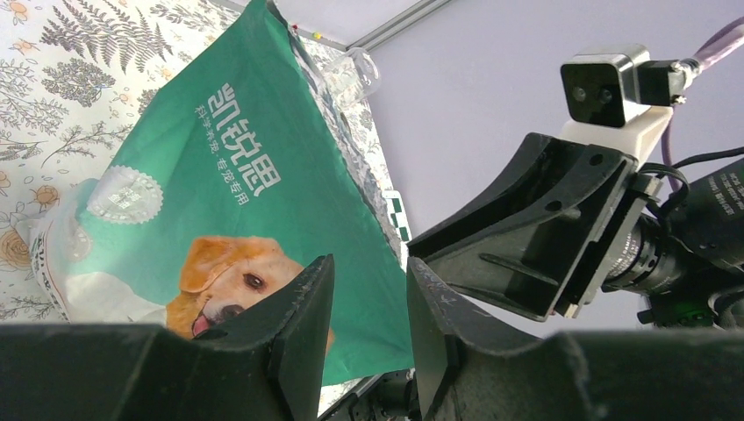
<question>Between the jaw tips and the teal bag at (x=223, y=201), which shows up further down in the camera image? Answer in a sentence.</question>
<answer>The jaw tips are further down in the camera image.</answer>
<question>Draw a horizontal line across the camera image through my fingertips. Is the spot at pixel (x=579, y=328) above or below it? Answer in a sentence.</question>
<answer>In the camera image, the spot at pixel (x=579, y=328) is below the fingertips.</answer>
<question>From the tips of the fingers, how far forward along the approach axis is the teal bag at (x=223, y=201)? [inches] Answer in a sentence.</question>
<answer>The approach depth from the fingertips to the teal bag at (x=223, y=201) is about 2.7 in.</answer>
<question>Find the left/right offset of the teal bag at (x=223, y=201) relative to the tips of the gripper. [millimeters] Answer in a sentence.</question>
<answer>Taken left-right from the claw, the teal bag at (x=223, y=201) is located 88 mm left.</answer>
